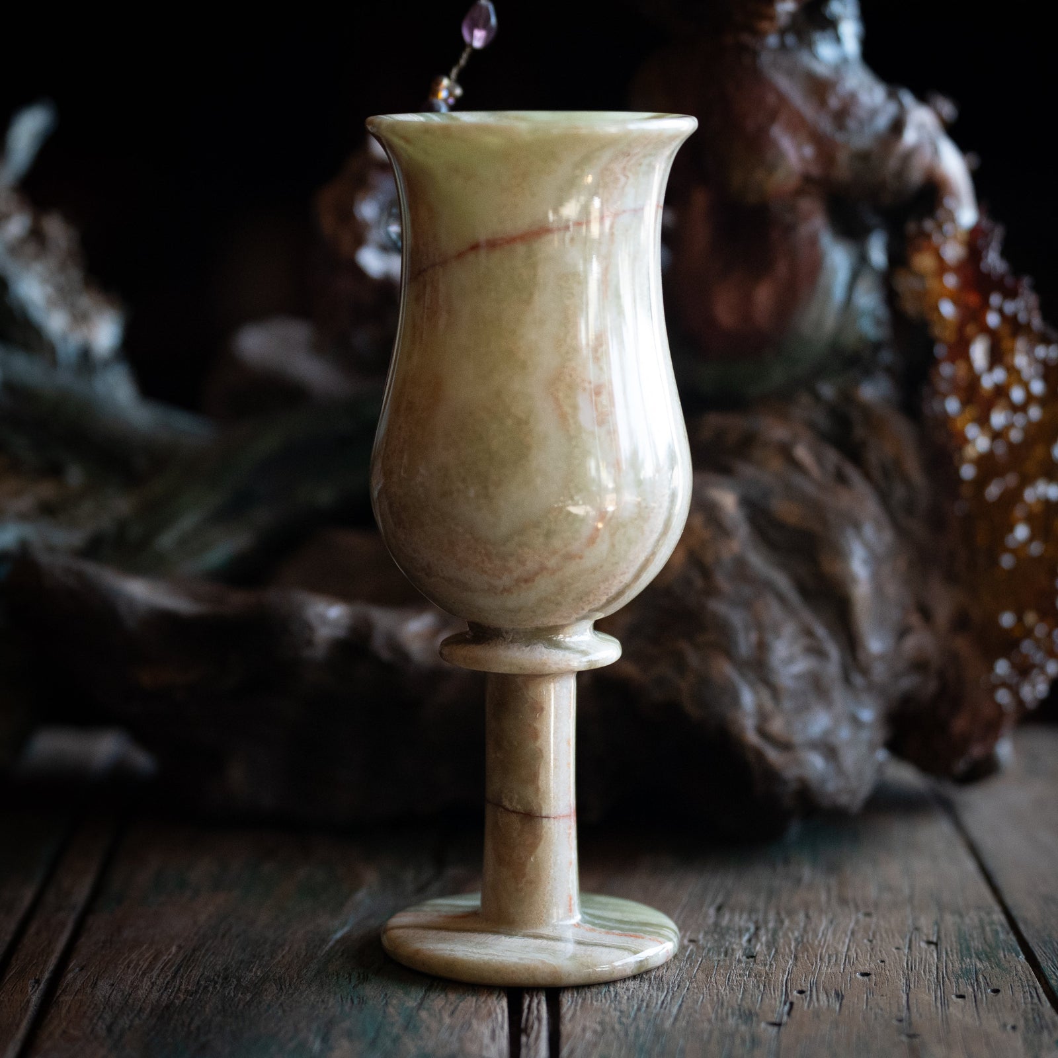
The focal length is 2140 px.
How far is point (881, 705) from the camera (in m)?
0.468
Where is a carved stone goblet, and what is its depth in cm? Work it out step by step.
Location: (532, 487)
Opposite edges: (532, 112), (532, 982)
Apparent span = 982 − 112 = 870 px
Real span ≈ 15.0 cm
Depth = focal length × real span ÷ apparent span = 2140 × 15.0 ÷ 870 = 36.9 cm
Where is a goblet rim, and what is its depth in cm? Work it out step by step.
Location: (547, 120)
Opposite edges: (369, 120), (696, 120)
Apparent span = 696 − 369 = 327 px
Real span ≈ 5.5 cm
Depth = focal length × real span ÷ apparent span = 2140 × 5.5 ÷ 327 = 36.0 cm
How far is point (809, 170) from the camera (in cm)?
47.8
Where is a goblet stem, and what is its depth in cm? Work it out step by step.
Location: (530, 801)
Opposite edges: (530, 676), (530, 928)
Apparent span = 928 − 676 = 252 px
Real span ≈ 4.6 cm
Depth = focal length × real span ÷ apparent span = 2140 × 4.6 ÷ 252 = 39.1 cm
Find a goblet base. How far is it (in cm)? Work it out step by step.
Location: (530, 950)
Opposite edges: (382, 941), (678, 944)
Apparent span = √((678 − 382)² + (944 − 941)²) = 296 px
Real span ≈ 5.4 cm
Depth = focal length × real span ÷ apparent span = 2140 × 5.4 ÷ 296 = 39.0 cm
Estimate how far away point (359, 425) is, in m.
0.554
